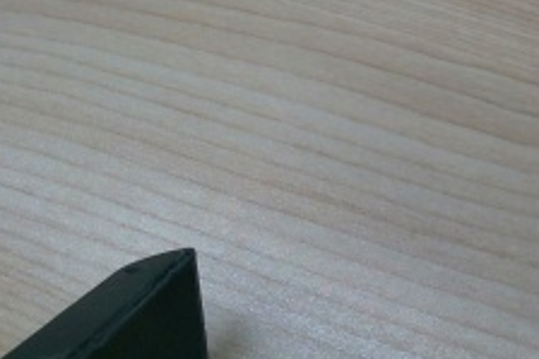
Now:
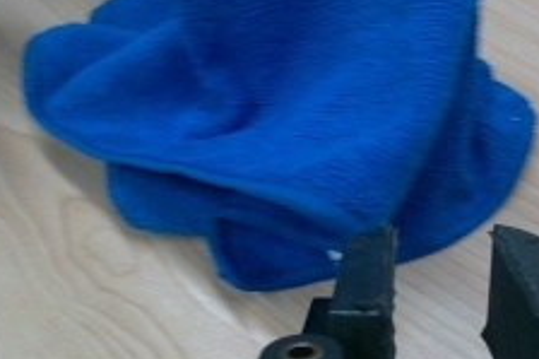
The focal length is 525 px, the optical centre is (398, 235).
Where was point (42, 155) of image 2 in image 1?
out of view
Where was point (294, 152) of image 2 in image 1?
out of view
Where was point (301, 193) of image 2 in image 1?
out of view
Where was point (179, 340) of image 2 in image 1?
out of view
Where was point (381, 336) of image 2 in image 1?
on the gripper
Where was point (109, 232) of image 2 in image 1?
out of view
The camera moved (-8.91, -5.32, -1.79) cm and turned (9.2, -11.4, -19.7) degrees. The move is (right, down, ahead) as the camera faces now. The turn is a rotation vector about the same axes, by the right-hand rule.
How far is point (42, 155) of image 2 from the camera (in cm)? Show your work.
Same point in image 1: out of view, so can't triangulate
Estimated depth ~ 19.9 cm
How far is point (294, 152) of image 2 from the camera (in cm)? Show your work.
Same point in image 1: out of view, so can't triangulate
Estimated depth ~ 14.2 cm
